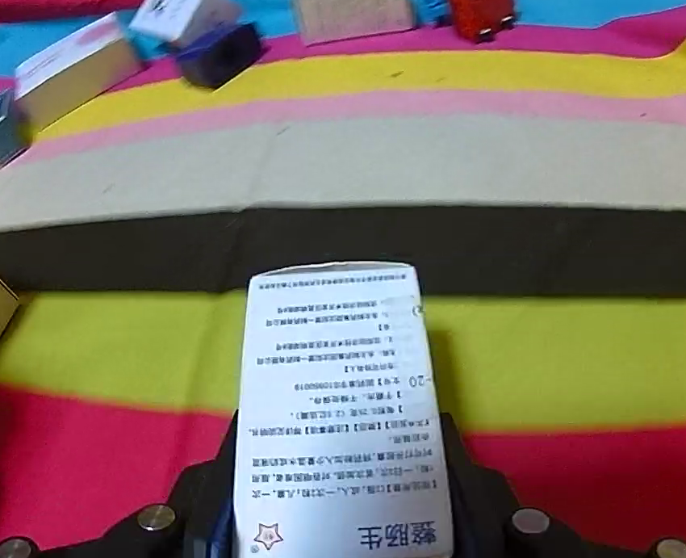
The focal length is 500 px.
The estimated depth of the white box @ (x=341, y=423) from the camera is 8.7 centimetres.
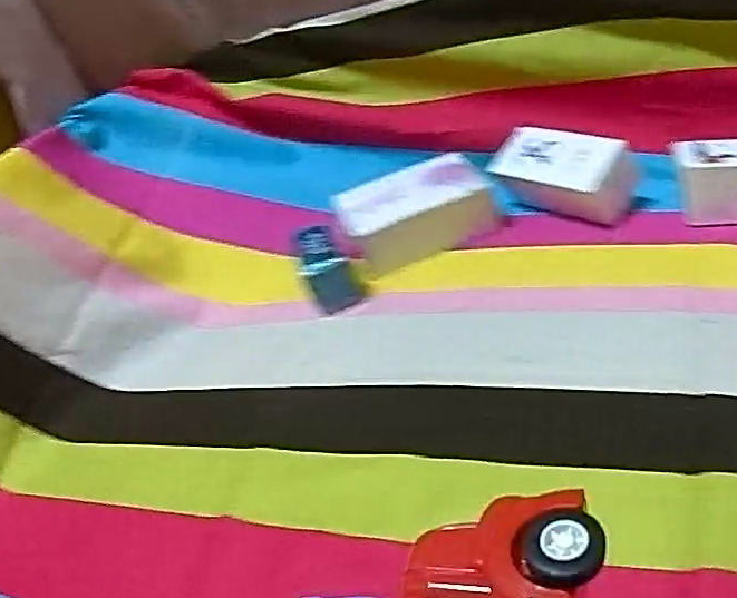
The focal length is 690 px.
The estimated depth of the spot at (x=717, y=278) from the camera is 31.9 centimetres.
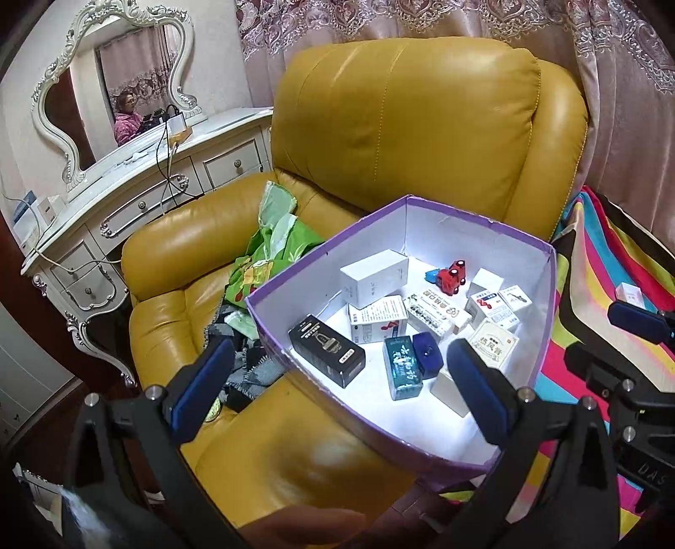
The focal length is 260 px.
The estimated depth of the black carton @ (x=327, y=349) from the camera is 25.8 centimetres.
